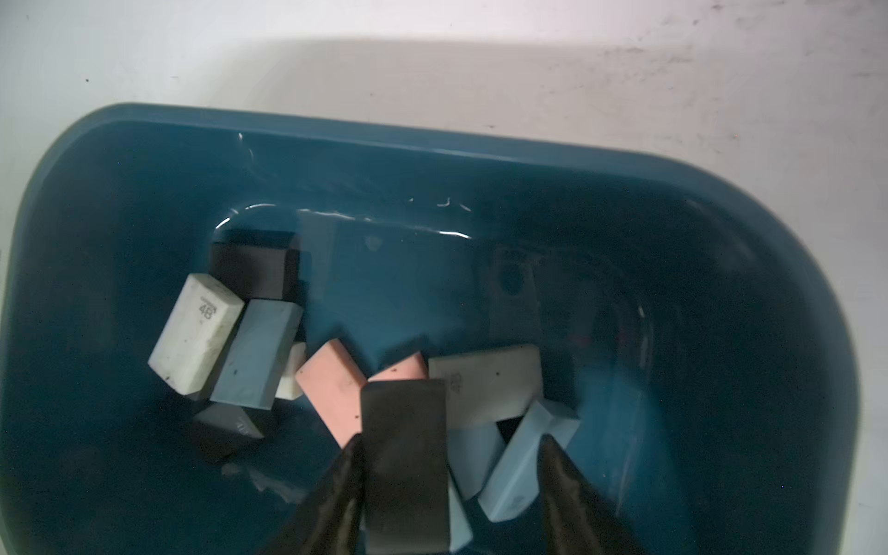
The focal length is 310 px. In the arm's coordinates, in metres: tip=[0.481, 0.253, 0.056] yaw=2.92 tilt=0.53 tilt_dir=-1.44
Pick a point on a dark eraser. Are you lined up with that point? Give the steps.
Dark eraser: at (404, 432)
Spot straight below the gripper: (448, 453)
Gap right in the image ≈ -0.009 m
Gap up in the image ≈ 0.010 m
Image right, in the arm's axes = (cos(yaw), sin(yaw)) = (cos(2.92), sin(2.92)) = (-0.976, 0.220)
Image up, in the arm's axes = (-sin(yaw), cos(yaw)) = (-0.220, -0.976)
Move = gap right × image right + gap up × image up = -0.009 × (-0.976, 0.220) + 0.010 × (-0.220, -0.976) = (0.007, -0.012) m
Target = tip + move = (0.481, 0.253) + (0.007, -0.012) = (0.488, 0.241) m
Distance to move = √(0.007² + (-0.012)²) = 0.014 m
Lined up (within 0.02 m)? 0.014 < 0.02, so yes
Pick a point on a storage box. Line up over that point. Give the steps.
Storage box: at (721, 337)
Spot straight below the gripper: (448, 453)
Gap right in the image ≈ 0.077 m
Gap up in the image ≈ 0.034 m
Image right, in the arm's axes = (cos(yaw), sin(yaw)) = (cos(2.92), sin(2.92)) = (-0.976, 0.220)
Image up, in the arm's axes = (-sin(yaw), cos(yaw)) = (-0.220, -0.976)
Move = gap right × image right + gap up × image up = 0.077 × (-0.976, 0.220) + 0.034 × (-0.220, -0.976) = (-0.083, -0.016) m
Target = tip + move = (0.481, 0.253) + (-0.083, -0.016) = (0.398, 0.237) m
Distance to move = √((-0.083)² + (-0.016)²) = 0.085 m
Lined up already (within 0.02 m)? 0.085 ≥ 0.02, so no
